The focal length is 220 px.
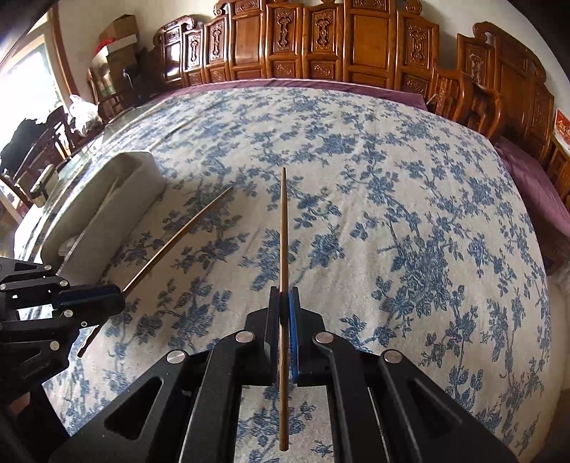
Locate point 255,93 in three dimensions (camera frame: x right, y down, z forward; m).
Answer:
(-0.072, -0.379, 0.473)

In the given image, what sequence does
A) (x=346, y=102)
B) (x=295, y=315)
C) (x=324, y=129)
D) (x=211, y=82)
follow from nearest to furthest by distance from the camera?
(x=295, y=315)
(x=324, y=129)
(x=346, y=102)
(x=211, y=82)

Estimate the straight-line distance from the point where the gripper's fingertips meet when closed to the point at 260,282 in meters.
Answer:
0.049

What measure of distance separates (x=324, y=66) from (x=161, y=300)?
122.1cm

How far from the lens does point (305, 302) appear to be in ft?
0.527

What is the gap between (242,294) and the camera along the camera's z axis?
16.9cm

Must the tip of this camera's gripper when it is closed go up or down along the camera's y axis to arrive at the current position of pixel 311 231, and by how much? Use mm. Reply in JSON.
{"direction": "up", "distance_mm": 45}

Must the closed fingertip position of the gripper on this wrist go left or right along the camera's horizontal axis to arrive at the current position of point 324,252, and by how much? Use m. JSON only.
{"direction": "right", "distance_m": 0.034}

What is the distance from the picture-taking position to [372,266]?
0.172 m

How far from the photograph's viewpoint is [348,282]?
16.7 cm

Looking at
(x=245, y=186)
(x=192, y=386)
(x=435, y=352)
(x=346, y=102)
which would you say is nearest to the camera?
(x=192, y=386)

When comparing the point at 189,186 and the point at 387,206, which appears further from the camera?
the point at 189,186

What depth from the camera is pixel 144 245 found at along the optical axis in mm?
210

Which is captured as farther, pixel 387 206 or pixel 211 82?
pixel 211 82

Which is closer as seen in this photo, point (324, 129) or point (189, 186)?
point (189, 186)

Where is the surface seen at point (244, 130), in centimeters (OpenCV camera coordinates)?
(-6.6, -18.7, 33.6)

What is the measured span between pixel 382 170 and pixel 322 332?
0.230 m

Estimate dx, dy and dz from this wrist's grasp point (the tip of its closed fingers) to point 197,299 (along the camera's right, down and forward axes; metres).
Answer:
(-0.073, 0.013, 0.040)

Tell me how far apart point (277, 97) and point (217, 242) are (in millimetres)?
415

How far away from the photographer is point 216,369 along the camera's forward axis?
0.060 m

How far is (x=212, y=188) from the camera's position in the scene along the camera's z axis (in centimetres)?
25.0

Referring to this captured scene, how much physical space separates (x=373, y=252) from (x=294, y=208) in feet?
0.289

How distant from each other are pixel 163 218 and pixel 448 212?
33.2cm

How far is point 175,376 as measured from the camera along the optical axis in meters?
0.056

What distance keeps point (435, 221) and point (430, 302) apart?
94mm

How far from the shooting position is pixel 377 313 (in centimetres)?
14.8

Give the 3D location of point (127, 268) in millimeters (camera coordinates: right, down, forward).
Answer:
(-169, 30, 193)
